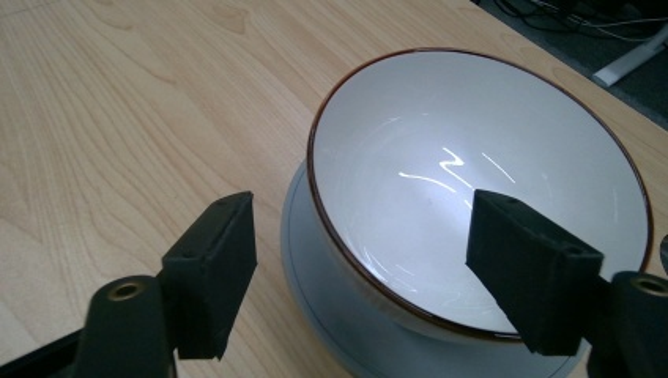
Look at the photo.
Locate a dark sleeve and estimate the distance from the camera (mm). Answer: I'd need a view that shows the dark sleeve, and this one doesn't.
